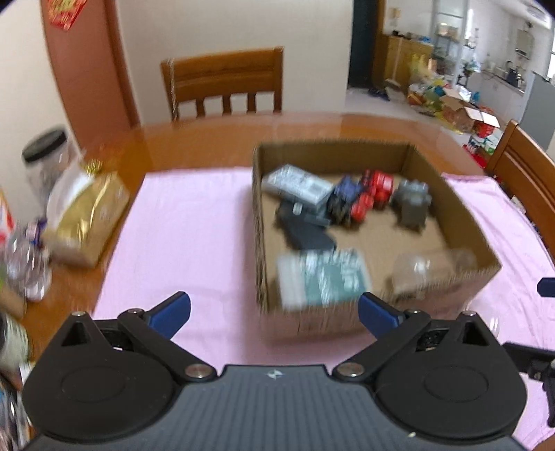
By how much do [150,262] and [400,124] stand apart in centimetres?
62.7

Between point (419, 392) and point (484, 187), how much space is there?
53.2 cm

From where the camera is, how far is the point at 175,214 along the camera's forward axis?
345 mm

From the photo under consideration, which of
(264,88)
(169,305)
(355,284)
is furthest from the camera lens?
(264,88)

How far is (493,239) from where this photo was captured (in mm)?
303

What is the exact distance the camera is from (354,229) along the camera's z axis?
305 millimetres

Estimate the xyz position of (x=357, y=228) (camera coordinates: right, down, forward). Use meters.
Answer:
(0.101, -0.006, 0.306)

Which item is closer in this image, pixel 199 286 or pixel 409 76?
pixel 199 286

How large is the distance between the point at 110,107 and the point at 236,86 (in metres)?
1.405

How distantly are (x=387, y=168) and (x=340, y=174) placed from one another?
3.25 inches

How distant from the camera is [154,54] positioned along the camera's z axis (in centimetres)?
147.5

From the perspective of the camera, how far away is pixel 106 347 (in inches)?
2.36

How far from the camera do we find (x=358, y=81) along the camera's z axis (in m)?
3.211

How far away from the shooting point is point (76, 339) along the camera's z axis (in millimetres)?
68

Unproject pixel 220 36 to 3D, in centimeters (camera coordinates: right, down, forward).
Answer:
(-39.3, -143.3, 145.2)

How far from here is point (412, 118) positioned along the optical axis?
2.430 meters

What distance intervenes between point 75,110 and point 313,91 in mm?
1744

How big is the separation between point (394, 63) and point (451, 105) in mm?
1083

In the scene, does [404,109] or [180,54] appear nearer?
[180,54]

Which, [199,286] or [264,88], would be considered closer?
[199,286]

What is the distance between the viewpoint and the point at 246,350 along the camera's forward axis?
225 millimetres

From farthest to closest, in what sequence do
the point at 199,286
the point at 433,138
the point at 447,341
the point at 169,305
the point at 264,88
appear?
the point at 264,88, the point at 433,138, the point at 199,286, the point at 169,305, the point at 447,341

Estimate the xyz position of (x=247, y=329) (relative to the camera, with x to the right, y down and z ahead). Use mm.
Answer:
(-26, 93, 239)
